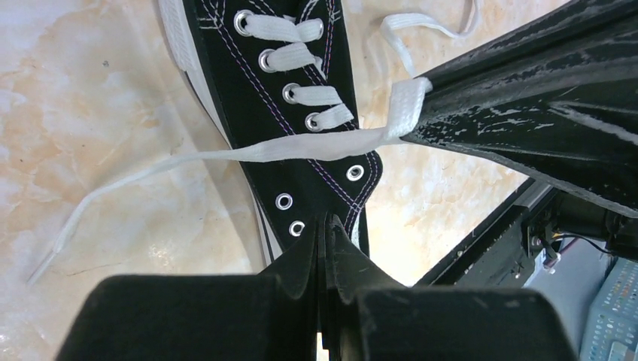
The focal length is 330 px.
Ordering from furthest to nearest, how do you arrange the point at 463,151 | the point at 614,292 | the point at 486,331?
1. the point at 614,292
2. the point at 463,151
3. the point at 486,331

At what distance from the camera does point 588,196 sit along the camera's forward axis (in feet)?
0.322

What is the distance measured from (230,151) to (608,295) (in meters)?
0.869

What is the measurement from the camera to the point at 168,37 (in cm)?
14.4

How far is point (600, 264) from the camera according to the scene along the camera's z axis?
690 millimetres

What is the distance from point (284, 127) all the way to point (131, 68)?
0.073 metres

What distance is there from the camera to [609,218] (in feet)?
1.341

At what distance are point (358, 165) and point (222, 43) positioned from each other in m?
0.085

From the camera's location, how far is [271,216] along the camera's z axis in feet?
0.545

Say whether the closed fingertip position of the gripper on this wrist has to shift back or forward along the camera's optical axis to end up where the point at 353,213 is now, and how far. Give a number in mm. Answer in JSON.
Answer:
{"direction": "forward", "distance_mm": 32}

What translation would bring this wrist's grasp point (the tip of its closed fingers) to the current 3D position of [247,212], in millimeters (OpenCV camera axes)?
(-45, -1, 41)

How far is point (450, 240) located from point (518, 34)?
0.932 feet

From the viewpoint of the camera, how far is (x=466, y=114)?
84 mm

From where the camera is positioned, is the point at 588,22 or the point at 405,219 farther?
the point at 405,219

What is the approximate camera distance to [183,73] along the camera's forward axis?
15.6 centimetres

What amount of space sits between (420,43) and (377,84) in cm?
5.7

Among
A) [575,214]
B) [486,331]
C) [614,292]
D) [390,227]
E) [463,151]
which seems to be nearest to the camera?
[486,331]

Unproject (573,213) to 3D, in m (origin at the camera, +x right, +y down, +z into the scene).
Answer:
(0.346, 0.046, 0.446)

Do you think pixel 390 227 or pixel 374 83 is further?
pixel 390 227

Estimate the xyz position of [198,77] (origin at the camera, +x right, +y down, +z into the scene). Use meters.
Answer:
(-0.055, -0.045, 0.141)

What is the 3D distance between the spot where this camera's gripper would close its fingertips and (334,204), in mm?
28

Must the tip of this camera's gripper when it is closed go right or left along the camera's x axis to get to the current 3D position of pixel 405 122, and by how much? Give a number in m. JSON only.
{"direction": "right", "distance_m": 0.020}

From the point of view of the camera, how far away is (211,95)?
14.3 cm

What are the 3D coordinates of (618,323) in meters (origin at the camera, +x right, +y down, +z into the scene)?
(0.592, 0.288, 0.649)

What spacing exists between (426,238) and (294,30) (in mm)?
234

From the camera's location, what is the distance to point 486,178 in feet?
1.169

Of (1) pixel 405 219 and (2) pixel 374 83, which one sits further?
(1) pixel 405 219
